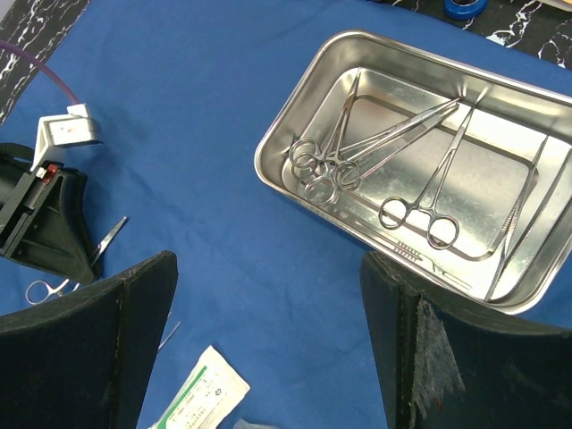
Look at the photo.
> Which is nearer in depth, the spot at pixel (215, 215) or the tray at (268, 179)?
the tray at (268, 179)
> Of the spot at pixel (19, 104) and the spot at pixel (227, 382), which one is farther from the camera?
the spot at pixel (19, 104)
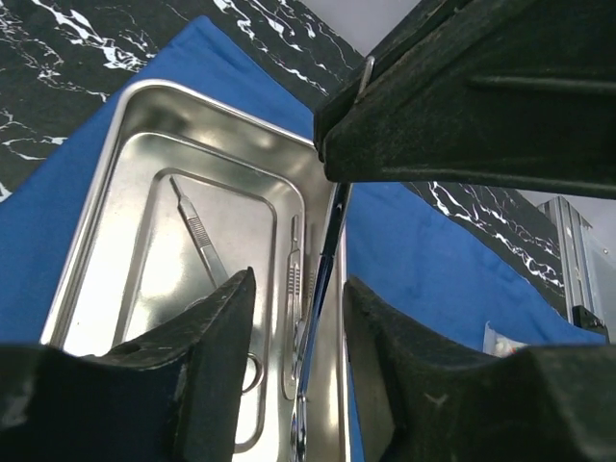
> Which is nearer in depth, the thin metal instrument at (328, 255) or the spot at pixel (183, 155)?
the thin metal instrument at (328, 255)
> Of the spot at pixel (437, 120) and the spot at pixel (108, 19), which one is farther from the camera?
the spot at pixel (108, 19)
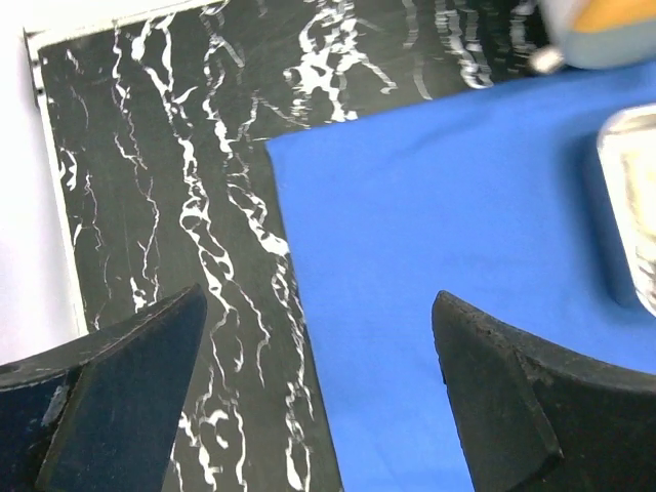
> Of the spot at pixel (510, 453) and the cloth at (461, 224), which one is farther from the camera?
the cloth at (461, 224)
